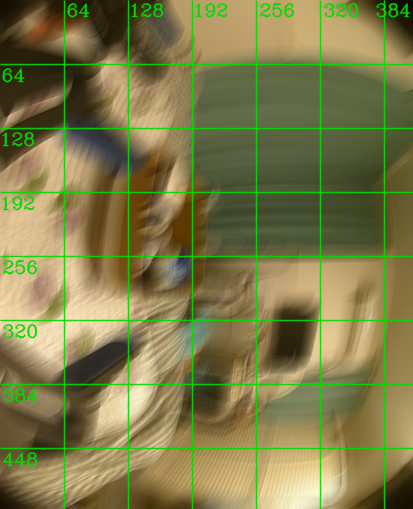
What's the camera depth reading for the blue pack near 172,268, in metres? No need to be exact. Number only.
0.3

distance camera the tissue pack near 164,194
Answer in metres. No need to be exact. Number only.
0.3

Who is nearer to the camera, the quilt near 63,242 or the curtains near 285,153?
quilt

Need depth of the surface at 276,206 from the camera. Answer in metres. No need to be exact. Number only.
2.1

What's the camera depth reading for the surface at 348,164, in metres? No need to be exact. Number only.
1.5

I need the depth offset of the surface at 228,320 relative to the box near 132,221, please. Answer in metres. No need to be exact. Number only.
1.5

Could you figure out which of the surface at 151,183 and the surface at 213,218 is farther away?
surface at 213,218

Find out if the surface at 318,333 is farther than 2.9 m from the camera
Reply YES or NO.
NO.

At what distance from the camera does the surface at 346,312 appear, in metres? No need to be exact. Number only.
1.7

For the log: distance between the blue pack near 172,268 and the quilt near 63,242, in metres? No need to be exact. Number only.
0.2

